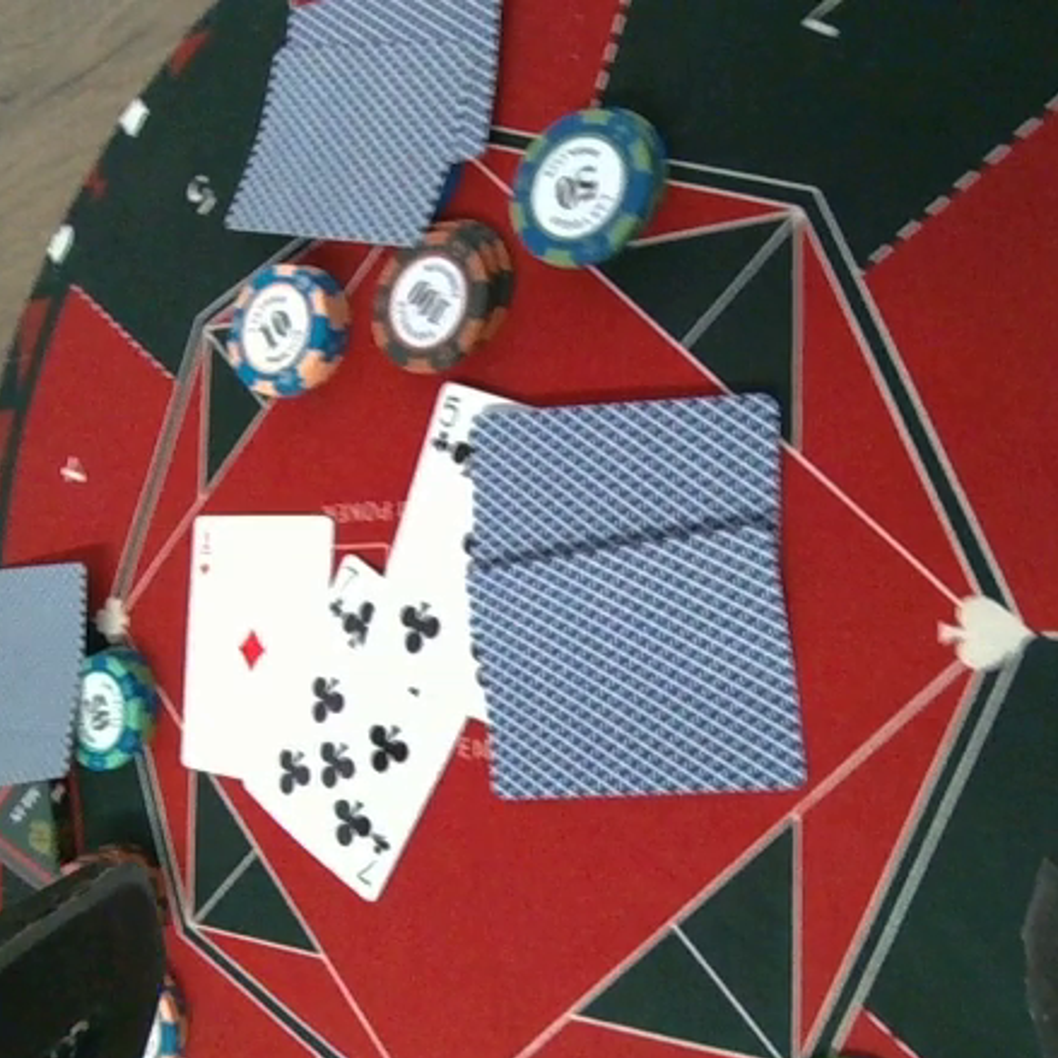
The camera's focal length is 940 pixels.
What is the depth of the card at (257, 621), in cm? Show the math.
Physical size ≈ 7.9 cm
Edge pixels: (252, 761), (262, 516)
Apparent size = √((262 − 252)² + (761 − 516)²) = 245 px
Distance from the camera = focal length × physical size / apparent size = 940 × 7.9 / 245 = 30.3 cm
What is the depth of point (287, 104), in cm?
30.5
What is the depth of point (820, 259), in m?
0.222
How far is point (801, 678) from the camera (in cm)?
22.0
